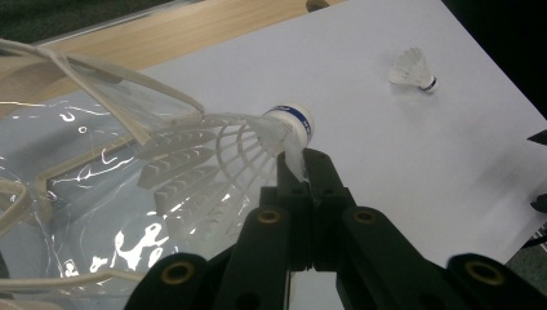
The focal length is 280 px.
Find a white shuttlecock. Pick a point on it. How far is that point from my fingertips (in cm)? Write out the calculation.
Where the fingertips would meet: pixel (297, 173), depth ≈ 11.4 cm
White shuttlecock: pixel (409, 74), depth ≈ 47.0 cm
Ahead = object depth - fingertip depth = 47.0 - 11.4 = 35.6 cm
Right of the fingertips ≈ 21.9 cm
Down from the fingertips ≈ -14.4 cm
Distance = √(ahead² + right² + down²) = √(35.6² + 21.9² + (-14.4)²) = 44.2 cm
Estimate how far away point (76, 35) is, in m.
0.41
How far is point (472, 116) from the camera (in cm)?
48.4
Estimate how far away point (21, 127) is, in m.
0.34
